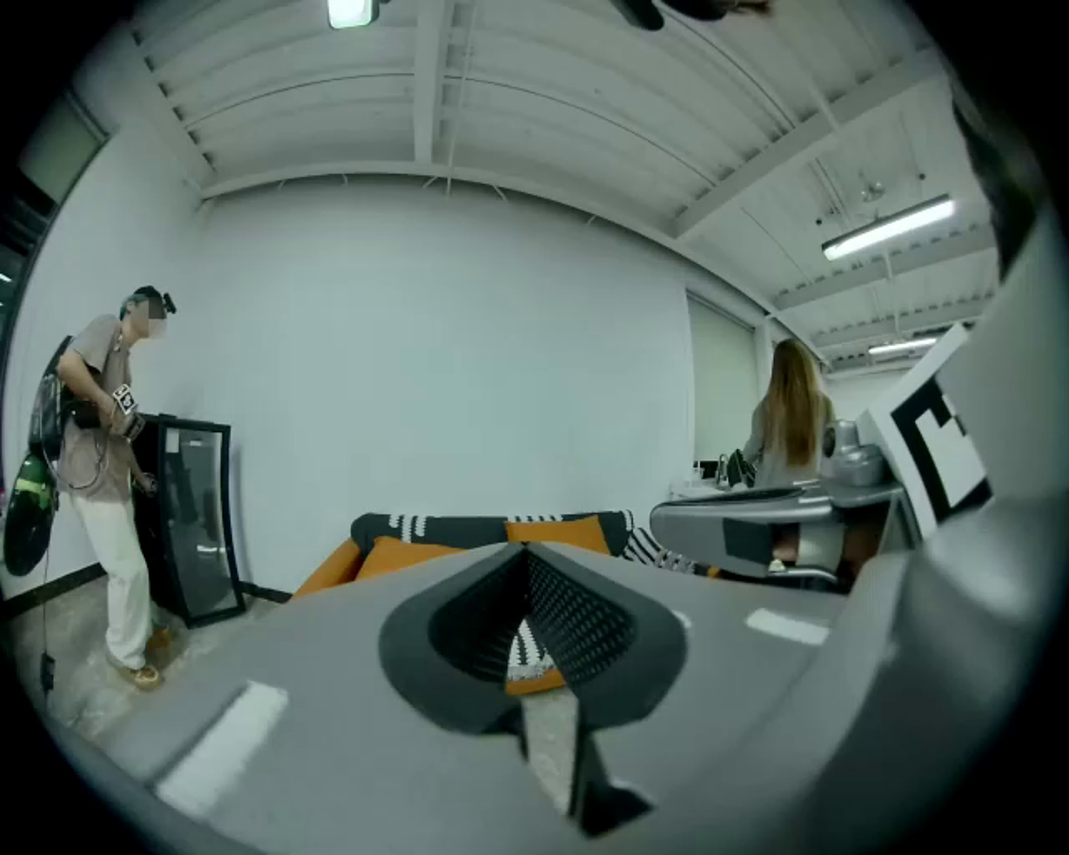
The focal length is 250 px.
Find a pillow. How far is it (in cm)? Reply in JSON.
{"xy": [585, 533], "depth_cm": 126.1}
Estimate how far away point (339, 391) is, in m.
1.129
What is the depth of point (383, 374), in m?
1.199
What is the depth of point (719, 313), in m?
2.220
